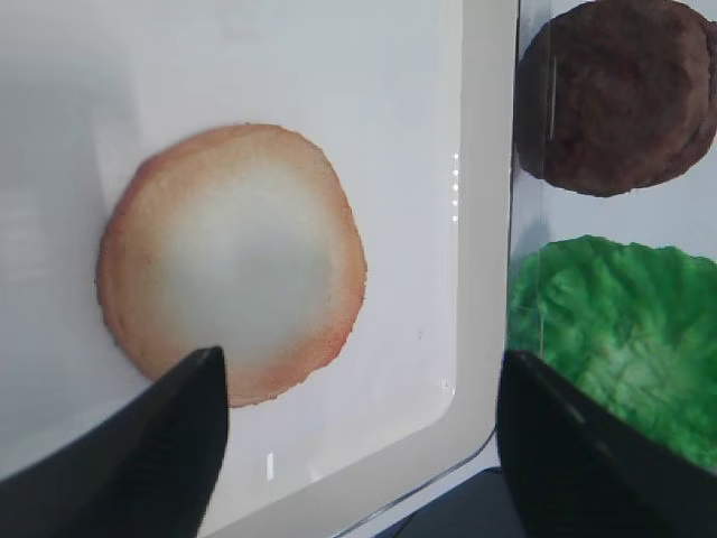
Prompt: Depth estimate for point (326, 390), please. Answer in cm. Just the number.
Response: 22.9

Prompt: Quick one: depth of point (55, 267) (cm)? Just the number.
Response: 15.8

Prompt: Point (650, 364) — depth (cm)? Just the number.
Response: 27.0

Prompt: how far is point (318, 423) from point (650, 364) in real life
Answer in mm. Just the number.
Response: 165

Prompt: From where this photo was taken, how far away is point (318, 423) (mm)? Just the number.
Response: 228

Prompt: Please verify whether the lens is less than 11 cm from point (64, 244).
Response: no

